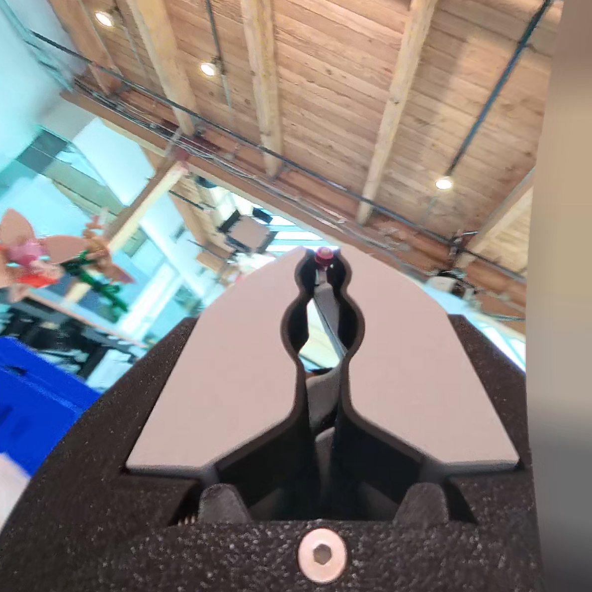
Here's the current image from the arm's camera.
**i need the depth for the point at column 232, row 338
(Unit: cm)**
9.1 cm from the camera.

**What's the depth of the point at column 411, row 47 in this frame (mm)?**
I'd say 2372 mm.

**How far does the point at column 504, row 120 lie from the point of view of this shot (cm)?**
Its depth is about 274.7 cm.

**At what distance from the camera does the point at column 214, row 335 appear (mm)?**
92 mm or so.

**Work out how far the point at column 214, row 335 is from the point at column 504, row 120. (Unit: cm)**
Best guess: 333.2 cm.

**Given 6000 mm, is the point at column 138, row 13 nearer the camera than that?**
Yes

